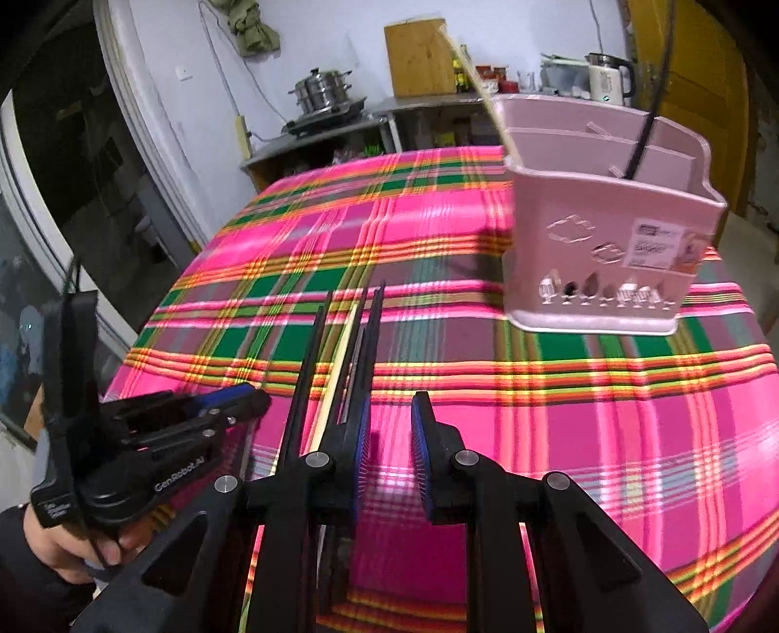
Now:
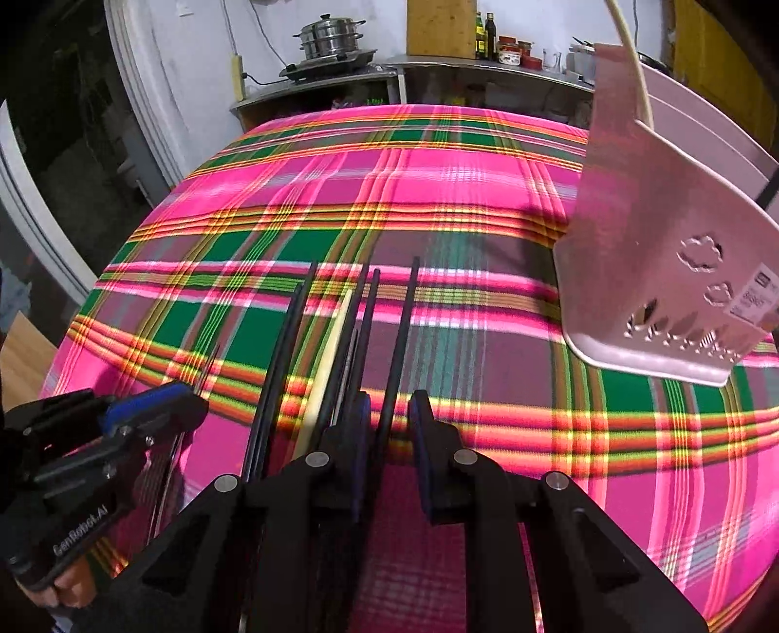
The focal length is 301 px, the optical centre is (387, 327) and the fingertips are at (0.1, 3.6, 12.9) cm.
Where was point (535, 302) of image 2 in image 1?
[483, 295]
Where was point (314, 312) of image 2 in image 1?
[332, 322]
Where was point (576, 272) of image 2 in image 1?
[511, 267]
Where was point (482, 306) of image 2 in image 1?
[444, 303]
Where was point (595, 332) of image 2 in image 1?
[523, 306]
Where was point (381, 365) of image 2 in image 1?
[380, 347]
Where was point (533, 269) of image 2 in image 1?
[482, 273]
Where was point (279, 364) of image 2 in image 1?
[310, 358]
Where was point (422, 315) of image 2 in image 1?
[404, 314]
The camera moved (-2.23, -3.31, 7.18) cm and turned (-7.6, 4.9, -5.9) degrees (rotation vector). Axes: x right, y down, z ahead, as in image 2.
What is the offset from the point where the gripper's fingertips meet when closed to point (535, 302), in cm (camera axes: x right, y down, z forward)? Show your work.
Match in image 1: (483, 295)
Lens distortion: too large to triangulate
Estimated depth: about 14.9 cm
Right of the camera: about 8.1 cm
Down from the camera: about -1.4 cm
Offset = (right, down, depth) - fingertips = (8.1, -1.4, 14.9) - (0.1, 3.6, 12.9) = (8.0, -5.0, 2.0) cm
Would closing now pinch that exact spot? no
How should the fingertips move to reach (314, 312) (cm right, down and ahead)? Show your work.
Match in image 1: (332, 322)
Lens distortion: small
Corrected for the turn = (332, 322) rotated by (7.6, -4.9, 5.9) degrees = (307, 274)
Disparity in y = 274 - 312 = -38 px
Pixels from centre = 274 - 327 = -53 px
Depth = (focal length * move down - pixels from centre * move ahead) / disparity = (301 * (-3.31) - (-53) * 7.18) / (-38) = (-996.31 - (-380.54)) / (-38) = -615.77 / (-38) = 16.2 cm
Right of the camera = (x - centre x) * depth / focal length = (314 - 387) * 16.2 / 301 = -3.9 cm
Down from the camera = (y - centre y) * depth / focal length = (312 - 327) * 16.2 / 301 = -0.8 cm
Offset = (right, down, depth) - fingertips = (-3.9, -0.8, 16.2) - (0.1, 3.6, 12.9) = (-4.0, -4.4, 3.3) cm
Would closing now pinch that exact spot? no
